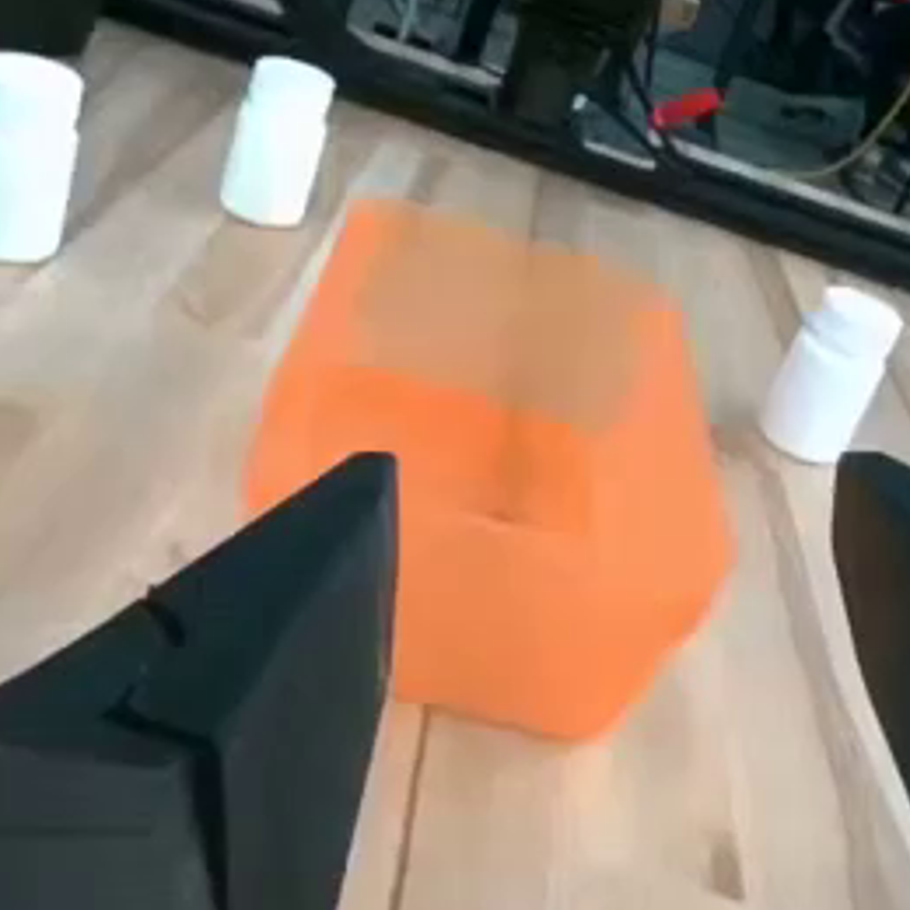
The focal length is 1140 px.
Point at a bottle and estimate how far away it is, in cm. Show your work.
Pixel: (841, 348)
Opposite edges: (791, 456), (867, 294)
Apparent size = sqrt((867 - 791)**2 + (456 - 294)**2) = 179 px
Actual size ~ 7.7 cm
Distance from the camera = focal length * actual size / apparent size = 1140 * 7.7 / 179 = 49.0 cm
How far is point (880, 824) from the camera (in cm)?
32.0
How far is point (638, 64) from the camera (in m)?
0.72
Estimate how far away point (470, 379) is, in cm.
43.1
